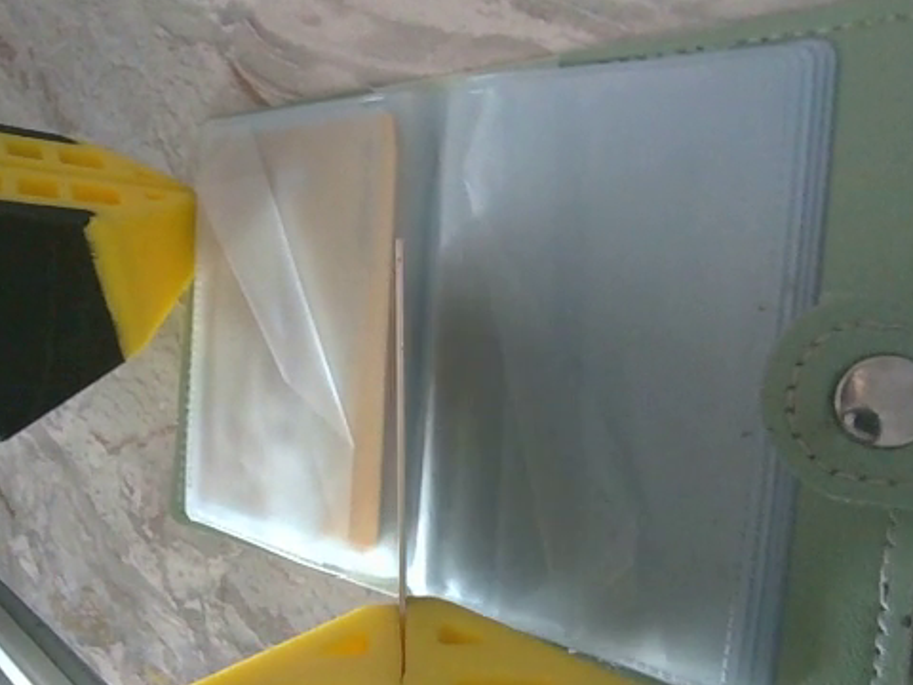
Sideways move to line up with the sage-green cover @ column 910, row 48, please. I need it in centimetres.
Right by 6.9 cm.

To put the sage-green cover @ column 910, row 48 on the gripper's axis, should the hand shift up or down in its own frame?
Up.

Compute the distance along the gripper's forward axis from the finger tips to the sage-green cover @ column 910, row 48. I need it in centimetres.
3.8 cm.

